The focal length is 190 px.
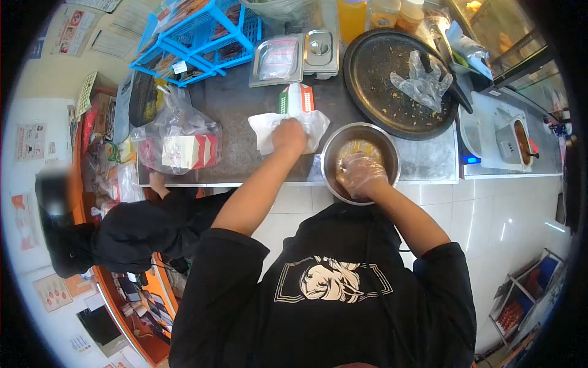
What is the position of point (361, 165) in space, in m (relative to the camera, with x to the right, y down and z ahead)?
(0.181, -0.042, 0.455)

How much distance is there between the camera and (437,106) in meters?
0.39

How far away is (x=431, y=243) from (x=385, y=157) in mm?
266

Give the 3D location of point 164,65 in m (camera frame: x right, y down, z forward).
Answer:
(-0.447, -0.416, 0.466)

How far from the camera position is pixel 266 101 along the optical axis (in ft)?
1.96

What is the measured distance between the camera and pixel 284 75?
454mm

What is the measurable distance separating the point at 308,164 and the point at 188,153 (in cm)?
39.0

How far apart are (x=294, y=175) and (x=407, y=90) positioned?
1.452ft

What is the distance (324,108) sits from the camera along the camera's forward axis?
54.2cm

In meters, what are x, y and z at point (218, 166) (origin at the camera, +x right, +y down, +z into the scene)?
(-0.261, -0.058, 0.661)

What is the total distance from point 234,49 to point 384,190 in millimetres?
684

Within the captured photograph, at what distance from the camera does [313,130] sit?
1.751 ft

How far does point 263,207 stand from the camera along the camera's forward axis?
364mm

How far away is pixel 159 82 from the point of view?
27.93 inches

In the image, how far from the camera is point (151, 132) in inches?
19.31

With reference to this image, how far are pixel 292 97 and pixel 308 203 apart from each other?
96.4cm

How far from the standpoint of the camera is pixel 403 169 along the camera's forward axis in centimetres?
49.9

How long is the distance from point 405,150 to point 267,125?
425 millimetres
